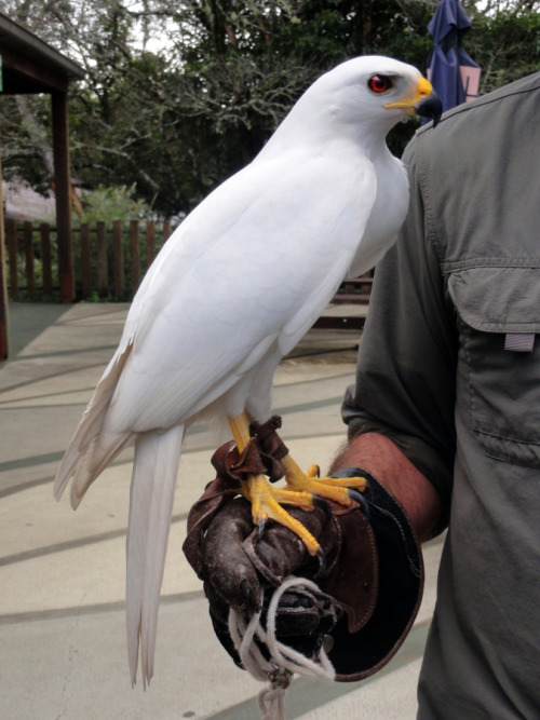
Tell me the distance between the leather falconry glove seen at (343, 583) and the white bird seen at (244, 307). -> Roughly 214 mm
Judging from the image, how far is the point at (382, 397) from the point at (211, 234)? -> Roughly 185 mm
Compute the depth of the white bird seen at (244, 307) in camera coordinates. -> Roughly 860 mm
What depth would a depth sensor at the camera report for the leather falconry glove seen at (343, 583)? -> Roughly 876 mm
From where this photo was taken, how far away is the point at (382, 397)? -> Roughly 926 mm
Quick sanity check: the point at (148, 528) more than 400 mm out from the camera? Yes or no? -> Yes
